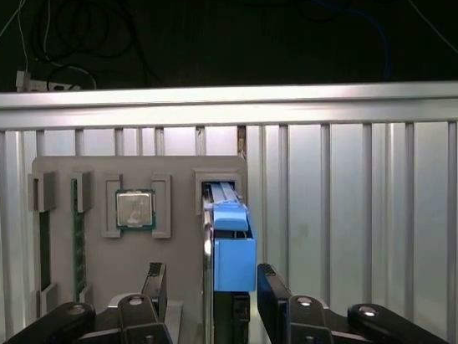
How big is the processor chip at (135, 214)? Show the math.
Physical size ~ 3.6 cm
Edges: (135, 190), (135, 228)
Apparent size = 228 - 190 = 38 px
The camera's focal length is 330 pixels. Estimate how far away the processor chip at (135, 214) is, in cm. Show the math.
Distance = focal length * physical size / apparent size = 330 * 3.6 / 38 = 31.3 cm
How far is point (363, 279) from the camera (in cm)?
32.0
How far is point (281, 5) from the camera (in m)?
1.131
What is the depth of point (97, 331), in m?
0.102
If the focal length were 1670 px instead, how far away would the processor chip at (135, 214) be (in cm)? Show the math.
Distance = focal length * physical size / apparent size = 1670 * 3.6 / 38 = 158.2 cm
